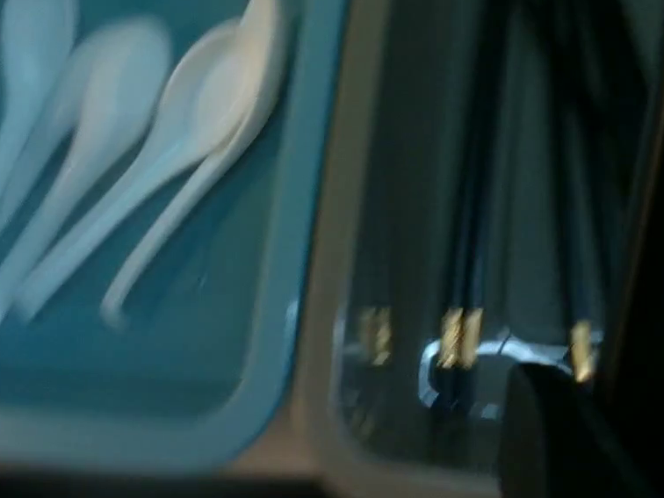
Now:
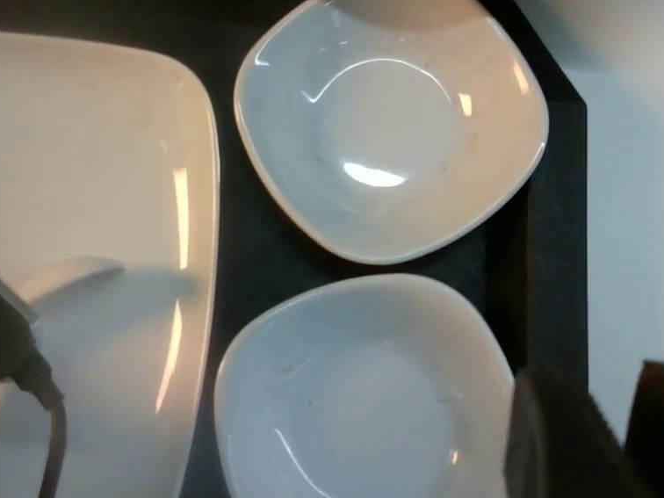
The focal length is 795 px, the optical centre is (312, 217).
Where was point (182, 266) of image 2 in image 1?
out of view
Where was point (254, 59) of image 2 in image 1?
out of view
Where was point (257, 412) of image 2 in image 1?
out of view
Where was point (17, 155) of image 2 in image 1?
out of view
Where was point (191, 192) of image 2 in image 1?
out of view
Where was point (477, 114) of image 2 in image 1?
out of view
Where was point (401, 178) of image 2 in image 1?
out of view
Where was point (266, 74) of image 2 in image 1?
out of view
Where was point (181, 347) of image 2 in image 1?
out of view
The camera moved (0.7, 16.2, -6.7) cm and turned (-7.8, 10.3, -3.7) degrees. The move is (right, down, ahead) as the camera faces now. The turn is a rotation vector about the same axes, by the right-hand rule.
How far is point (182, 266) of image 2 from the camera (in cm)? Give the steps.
In image 1: out of view, so can't triangulate
Estimated depth ≈ 37.4 cm
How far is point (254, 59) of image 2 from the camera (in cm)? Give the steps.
In image 1: out of view, so can't triangulate
Estimated depth ≈ 36.4 cm
